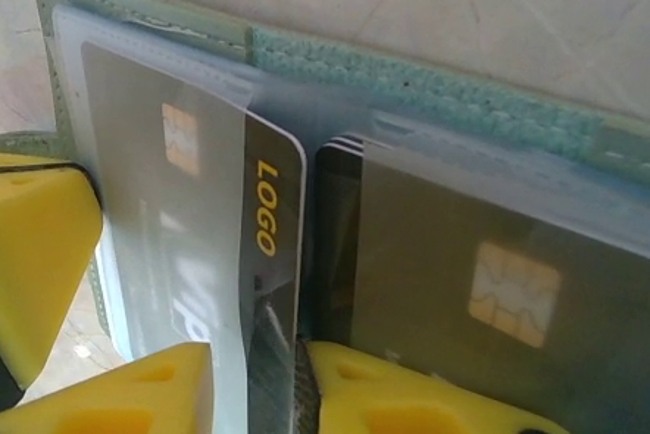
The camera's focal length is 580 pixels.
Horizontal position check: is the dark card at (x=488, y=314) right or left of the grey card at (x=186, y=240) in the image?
right
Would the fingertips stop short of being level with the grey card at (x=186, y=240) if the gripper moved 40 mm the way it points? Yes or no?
no
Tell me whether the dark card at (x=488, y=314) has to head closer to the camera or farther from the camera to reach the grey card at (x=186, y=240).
farther
